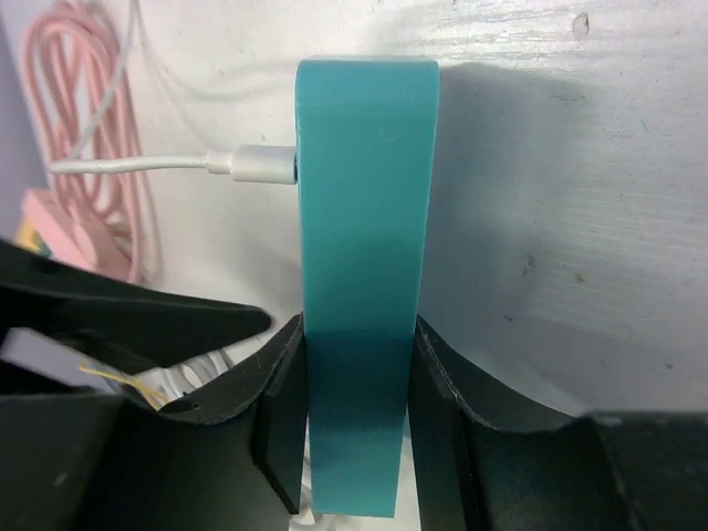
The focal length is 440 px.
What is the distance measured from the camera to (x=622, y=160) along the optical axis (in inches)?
4.22

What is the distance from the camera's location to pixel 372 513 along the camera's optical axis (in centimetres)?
16.2

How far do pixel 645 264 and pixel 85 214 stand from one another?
379 mm

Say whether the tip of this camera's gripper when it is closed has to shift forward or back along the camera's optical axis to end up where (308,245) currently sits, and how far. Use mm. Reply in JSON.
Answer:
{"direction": "back", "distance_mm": 39}

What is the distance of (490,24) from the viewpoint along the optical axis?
12.0cm

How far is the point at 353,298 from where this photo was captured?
0.382ft

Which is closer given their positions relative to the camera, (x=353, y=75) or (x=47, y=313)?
(x=353, y=75)

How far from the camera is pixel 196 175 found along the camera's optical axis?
265mm

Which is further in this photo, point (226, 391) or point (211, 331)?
point (211, 331)

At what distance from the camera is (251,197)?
8.99 inches

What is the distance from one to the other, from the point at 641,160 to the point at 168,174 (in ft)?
0.910

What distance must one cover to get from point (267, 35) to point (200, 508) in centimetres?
18.6

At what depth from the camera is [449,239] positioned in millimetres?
149

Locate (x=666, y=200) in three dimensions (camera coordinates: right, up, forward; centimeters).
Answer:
(7.3, 1.7, 10.3)

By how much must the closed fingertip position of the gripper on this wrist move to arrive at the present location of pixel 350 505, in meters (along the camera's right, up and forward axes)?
(-0.003, -0.068, 0.010)

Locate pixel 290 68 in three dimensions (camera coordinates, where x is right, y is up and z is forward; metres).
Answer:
(-0.030, 0.085, 0.181)

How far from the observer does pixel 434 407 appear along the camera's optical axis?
0.082 metres

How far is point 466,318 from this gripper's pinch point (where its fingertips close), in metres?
0.038

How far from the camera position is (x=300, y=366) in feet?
0.375

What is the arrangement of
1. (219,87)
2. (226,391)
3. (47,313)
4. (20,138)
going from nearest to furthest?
(226,391), (47,313), (219,87), (20,138)

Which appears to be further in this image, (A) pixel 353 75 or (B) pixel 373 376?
(B) pixel 373 376

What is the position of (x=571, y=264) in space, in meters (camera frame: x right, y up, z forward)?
(0.059, 0.002, 0.123)

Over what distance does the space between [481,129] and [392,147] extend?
46 mm

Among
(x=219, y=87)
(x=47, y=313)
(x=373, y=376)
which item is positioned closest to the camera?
(x=373, y=376)

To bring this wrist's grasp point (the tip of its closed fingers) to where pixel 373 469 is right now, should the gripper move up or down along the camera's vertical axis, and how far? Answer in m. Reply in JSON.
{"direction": "down", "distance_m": 0.050}

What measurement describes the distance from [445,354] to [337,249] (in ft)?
0.121

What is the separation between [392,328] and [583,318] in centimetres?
5.6
